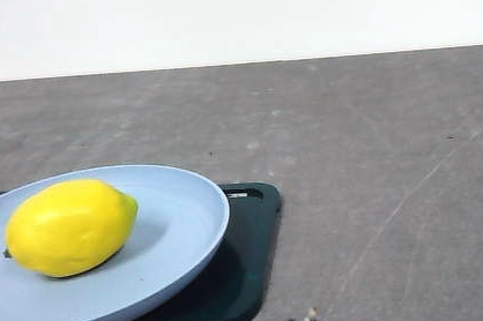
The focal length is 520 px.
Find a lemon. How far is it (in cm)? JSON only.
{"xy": [75, 223], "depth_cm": 31.3}
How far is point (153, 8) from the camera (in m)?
0.702
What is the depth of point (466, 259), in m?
0.333
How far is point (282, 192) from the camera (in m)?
0.427
